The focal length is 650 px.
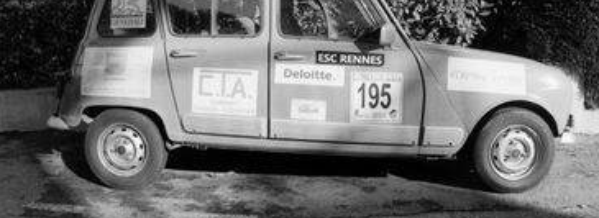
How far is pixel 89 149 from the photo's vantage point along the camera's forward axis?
17.7 feet

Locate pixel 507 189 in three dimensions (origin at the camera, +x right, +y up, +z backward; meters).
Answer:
(1.68, -0.65, -5.13)

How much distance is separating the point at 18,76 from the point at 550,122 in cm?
582

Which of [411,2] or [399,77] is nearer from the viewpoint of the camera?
[399,77]

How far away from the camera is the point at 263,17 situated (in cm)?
502

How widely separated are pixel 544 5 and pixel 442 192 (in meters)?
3.02

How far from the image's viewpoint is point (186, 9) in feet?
17.0

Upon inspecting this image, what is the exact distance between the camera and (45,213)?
4.92 metres

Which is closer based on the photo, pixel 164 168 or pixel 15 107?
pixel 164 168

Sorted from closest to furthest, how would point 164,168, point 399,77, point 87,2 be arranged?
1. point 399,77
2. point 164,168
3. point 87,2

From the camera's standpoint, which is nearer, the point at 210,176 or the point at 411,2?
the point at 210,176

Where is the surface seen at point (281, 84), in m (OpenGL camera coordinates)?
(-0.13, 0.19, -5.01)

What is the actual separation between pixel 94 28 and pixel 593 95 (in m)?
5.36

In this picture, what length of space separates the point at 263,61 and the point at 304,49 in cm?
33

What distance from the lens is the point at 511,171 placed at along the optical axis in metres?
5.16

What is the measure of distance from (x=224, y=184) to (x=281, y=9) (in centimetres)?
156

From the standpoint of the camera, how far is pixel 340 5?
5020mm

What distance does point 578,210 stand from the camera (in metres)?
4.83

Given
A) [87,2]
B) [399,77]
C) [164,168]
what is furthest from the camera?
[87,2]

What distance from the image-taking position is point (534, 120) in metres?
5.04

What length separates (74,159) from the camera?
6.36 meters

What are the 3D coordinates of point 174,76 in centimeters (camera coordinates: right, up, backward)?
(-95, 25, -516)

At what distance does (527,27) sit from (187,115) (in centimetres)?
405
